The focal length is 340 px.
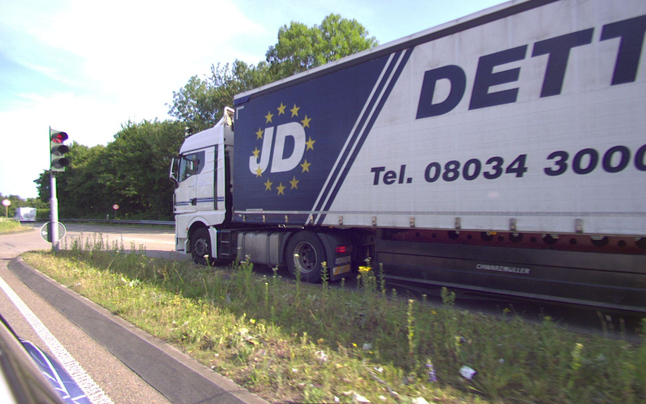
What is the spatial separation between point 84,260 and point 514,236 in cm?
920

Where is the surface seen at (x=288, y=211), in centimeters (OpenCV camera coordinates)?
(-59, 20, 661)

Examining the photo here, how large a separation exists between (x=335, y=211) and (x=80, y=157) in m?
67.1

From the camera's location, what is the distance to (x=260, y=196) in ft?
23.5

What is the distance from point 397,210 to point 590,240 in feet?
9.89

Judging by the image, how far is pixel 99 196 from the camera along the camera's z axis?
49231 millimetres

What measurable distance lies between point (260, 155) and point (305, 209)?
1.71 metres

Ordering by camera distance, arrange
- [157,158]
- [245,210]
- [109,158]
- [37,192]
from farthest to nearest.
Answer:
[37,192]
[109,158]
[157,158]
[245,210]

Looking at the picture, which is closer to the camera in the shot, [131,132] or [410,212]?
[410,212]

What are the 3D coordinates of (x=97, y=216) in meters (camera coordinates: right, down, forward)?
(-36.79, 2.55, 55.86)

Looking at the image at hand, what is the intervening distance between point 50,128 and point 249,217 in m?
6.97

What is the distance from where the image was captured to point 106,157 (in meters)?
44.1

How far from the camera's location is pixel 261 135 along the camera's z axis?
722cm

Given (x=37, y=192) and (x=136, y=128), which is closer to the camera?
(x=136, y=128)

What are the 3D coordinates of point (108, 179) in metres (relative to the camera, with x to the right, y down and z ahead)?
(-27.14, -2.71, 43.58)

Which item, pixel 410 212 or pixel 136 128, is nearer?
pixel 410 212

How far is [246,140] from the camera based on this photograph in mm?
7486

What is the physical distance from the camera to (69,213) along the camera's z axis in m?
66.8

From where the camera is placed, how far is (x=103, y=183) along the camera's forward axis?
43.5m

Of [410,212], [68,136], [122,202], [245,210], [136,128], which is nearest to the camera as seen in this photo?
[410,212]

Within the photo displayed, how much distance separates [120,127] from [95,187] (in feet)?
53.2

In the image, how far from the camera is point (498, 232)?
4.43 m

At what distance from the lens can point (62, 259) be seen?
8466 mm
